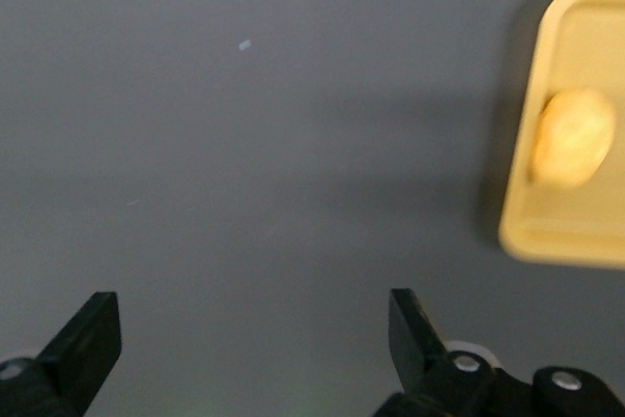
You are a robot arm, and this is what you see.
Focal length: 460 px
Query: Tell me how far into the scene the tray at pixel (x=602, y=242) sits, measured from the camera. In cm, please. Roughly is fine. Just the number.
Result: 46
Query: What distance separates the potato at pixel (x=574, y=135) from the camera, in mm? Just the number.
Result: 400
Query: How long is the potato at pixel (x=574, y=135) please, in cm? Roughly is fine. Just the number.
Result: 9
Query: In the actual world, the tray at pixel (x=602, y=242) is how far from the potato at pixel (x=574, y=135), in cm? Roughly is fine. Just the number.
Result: 14
